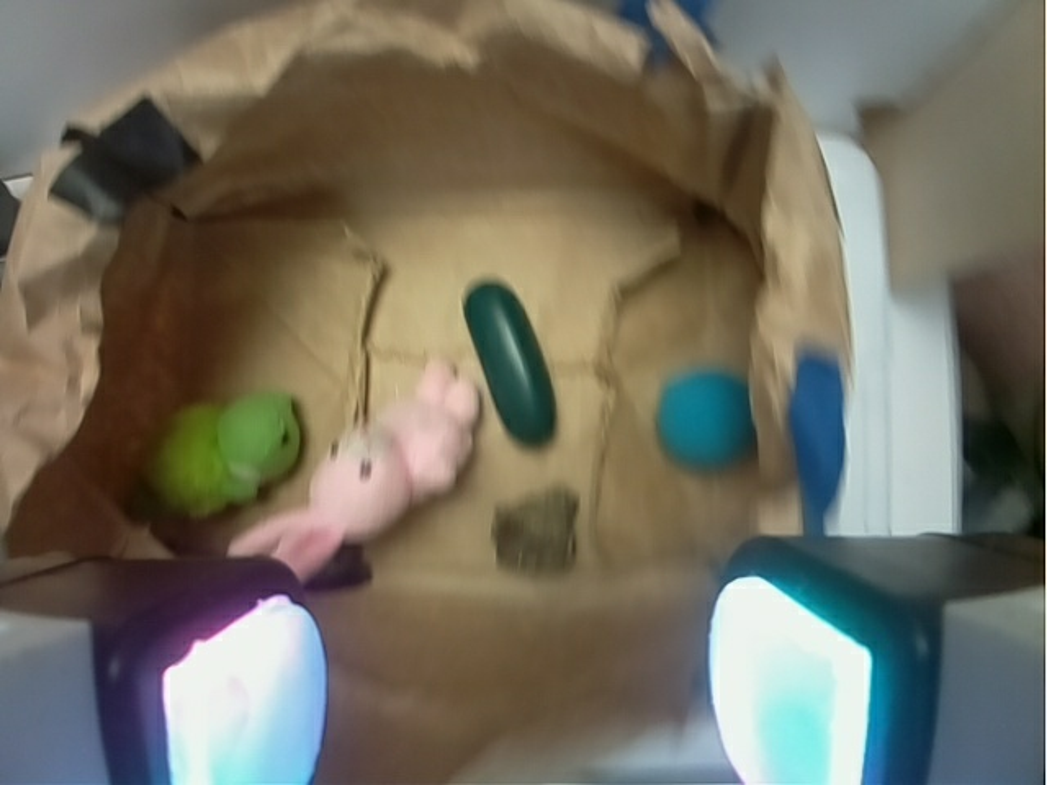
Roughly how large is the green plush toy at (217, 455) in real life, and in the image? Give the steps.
Real size ~ 6.2 cm
Edge pixels: (145, 474), (299, 435)
Apparent size = sqrt((299 - 145)**2 + (474 - 435)**2) = 159 px
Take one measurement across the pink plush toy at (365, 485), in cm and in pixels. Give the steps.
Real size ~ 3.6 cm
Edge pixels: (332, 446), (395, 520)
Apparent size = sqrt((395 - 332)**2 + (520 - 446)**2) = 97 px
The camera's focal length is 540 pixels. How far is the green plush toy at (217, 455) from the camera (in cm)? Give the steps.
Depth = focal length * real size / apparent size = 540 * 6.2 / 159 = 21.1 cm
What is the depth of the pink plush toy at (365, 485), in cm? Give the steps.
Depth = focal length * real size / apparent size = 540 * 3.6 / 97 = 20.0 cm
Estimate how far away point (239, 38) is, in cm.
15.7
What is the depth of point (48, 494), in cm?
16.8
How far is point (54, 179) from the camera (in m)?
0.143
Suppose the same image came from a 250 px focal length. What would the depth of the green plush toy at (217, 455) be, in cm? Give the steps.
Depth = focal length * real size / apparent size = 250 * 6.2 / 159 = 9.7 cm
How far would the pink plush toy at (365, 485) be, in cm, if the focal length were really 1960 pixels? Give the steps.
Depth = focal length * real size / apparent size = 1960 * 3.6 / 97 = 72.7 cm
